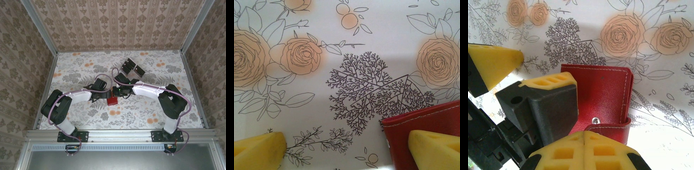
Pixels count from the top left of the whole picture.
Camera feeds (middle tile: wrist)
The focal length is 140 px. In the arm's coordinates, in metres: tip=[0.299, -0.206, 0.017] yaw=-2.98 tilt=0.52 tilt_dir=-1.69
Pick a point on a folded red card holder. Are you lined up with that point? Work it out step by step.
Folded red card holder: pixel (421, 122)
Where the gripper would land: (349, 133)
Error right in the picture ≈ 0.047 m
Error up in the picture ≈ 0.009 m
Picture right, in the arm's axes = (cos(yaw), sin(yaw)) = (cos(-2.98), sin(-2.98)) = (-0.987, -0.161)
Picture up, in the arm's axes = (-sin(yaw), cos(yaw)) = (0.161, -0.987)
Move = error right × picture right + error up × picture up = 0.047 × (-0.987, -0.161) + 0.009 × (0.161, -0.987) = (-0.045, -0.016) m
Target = tip + move = (0.299, -0.206) + (-0.045, -0.016) = (0.254, -0.222) m
Distance to move = √((-0.045)² + (-0.016)²) = 0.048 m
Lined up (within 0.02 m)? 0.048 ≥ 0.02, so no
